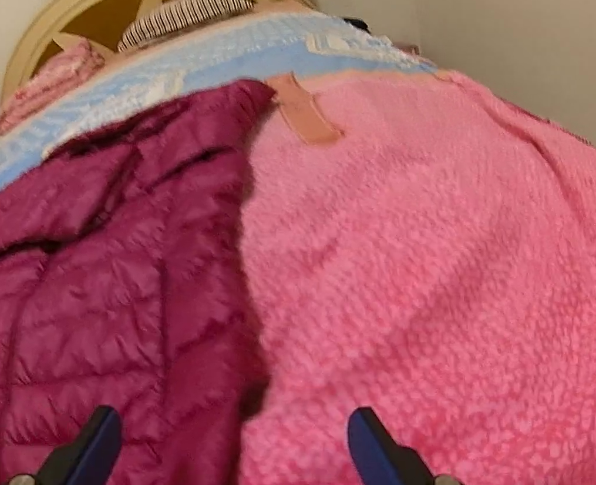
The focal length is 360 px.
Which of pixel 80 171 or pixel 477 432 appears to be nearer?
pixel 477 432

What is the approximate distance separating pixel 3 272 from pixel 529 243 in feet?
1.43

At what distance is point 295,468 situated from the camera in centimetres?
11.5

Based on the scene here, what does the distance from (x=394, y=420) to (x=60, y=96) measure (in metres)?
1.70

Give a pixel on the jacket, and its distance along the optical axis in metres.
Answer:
(77, 327), 0.208 metres

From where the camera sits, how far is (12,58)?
1.41 m

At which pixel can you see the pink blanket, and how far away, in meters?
[447, 298], 0.162 meters

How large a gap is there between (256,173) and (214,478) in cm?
23.5

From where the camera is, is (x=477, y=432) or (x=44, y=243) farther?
(x=44, y=243)

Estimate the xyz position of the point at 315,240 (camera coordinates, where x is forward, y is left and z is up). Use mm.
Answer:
(223, -11, 1)

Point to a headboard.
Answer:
(100,3)

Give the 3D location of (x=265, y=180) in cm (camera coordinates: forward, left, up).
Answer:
(28.7, 2.5, 5.0)

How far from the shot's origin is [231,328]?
176 mm

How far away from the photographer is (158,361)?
0.19m

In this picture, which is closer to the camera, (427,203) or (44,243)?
(427,203)

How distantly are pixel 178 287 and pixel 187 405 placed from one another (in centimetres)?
7.9

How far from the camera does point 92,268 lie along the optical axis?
24.2cm

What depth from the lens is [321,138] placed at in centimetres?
32.2

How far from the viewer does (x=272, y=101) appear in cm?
42.5

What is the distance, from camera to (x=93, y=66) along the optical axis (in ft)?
4.63

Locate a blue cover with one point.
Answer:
(136, 74)
